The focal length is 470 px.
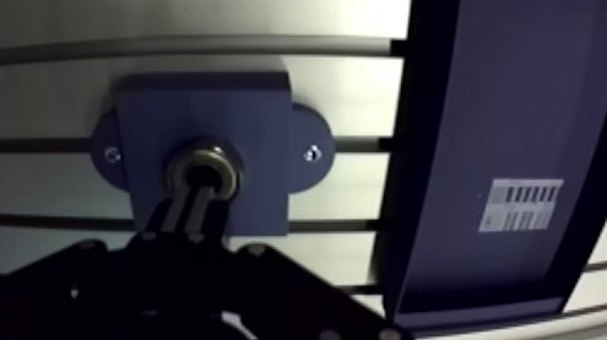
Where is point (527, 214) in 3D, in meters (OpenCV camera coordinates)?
(0.134, 0.027, 0.256)

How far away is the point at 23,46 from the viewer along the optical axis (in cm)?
19.1

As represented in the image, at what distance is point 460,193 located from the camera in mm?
245

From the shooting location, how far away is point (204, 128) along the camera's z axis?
0.195m

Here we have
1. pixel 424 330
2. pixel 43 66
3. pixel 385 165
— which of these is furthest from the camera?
pixel 424 330

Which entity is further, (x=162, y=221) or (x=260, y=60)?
(x=260, y=60)

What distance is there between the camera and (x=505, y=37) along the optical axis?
20.3 centimetres

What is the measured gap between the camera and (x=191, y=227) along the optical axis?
0.146 metres

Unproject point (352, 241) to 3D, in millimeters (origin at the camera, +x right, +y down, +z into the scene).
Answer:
(28, 40, 262)

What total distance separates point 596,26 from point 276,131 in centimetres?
17.4

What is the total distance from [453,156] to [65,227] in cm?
22.0

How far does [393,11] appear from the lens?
0.199 meters

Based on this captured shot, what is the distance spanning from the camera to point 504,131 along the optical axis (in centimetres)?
22.8

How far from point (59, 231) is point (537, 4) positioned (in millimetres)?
285

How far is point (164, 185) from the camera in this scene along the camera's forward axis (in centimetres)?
20.7

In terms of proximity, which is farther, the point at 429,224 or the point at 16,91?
the point at 429,224

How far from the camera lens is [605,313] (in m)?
0.334

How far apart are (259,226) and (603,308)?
0.315 metres

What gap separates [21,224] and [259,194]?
154mm

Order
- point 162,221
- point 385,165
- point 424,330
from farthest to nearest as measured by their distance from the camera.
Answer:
point 424,330
point 385,165
point 162,221

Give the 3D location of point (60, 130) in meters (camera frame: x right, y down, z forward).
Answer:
(-0.123, -0.019, 0.215)

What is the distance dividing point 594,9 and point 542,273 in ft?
0.570

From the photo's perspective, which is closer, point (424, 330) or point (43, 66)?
point (43, 66)
